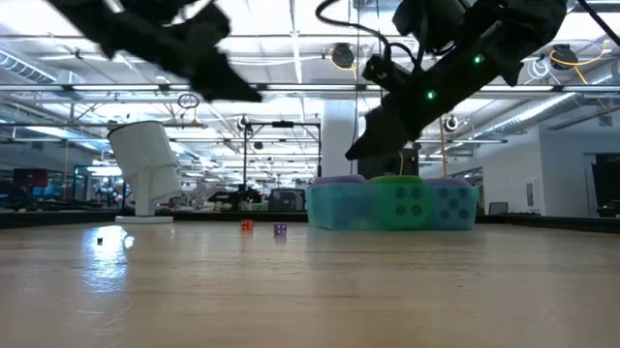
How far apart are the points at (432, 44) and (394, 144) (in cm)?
14.1
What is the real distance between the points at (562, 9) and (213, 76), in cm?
40.7
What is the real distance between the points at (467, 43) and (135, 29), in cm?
39.6
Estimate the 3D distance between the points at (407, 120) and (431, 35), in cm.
9.7
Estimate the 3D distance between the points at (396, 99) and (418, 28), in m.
0.081
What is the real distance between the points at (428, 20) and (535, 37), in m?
0.114
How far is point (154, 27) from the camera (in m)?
0.403
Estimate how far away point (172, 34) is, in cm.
40.8
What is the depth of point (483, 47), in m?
0.330
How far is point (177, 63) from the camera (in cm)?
41.1
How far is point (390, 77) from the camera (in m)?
0.374
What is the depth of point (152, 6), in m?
0.415
